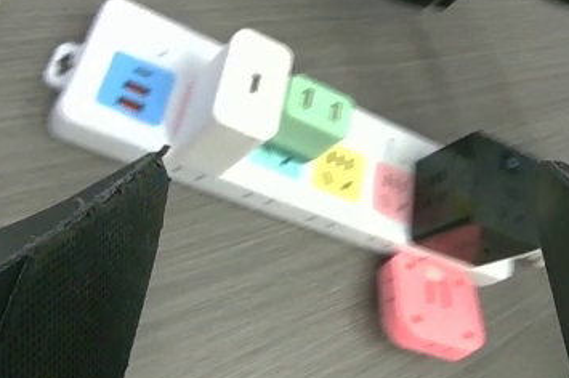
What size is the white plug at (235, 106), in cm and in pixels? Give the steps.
True span ≈ 7.8 cm
Opposite edges: (205, 173), (268, 37)
Apparent span = √((268 − 205)² + (173 − 37)²) = 150 px
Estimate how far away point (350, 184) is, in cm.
37.7
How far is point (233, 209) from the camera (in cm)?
36.1
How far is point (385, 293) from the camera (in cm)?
37.5
